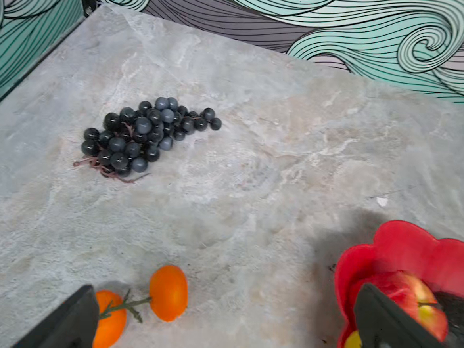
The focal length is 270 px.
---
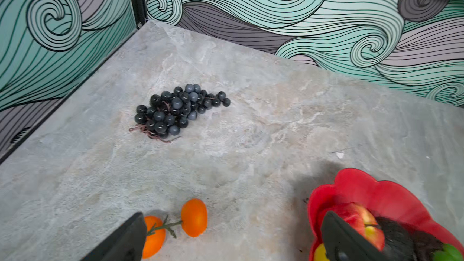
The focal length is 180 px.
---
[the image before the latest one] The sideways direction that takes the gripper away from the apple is left.
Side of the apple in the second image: right.
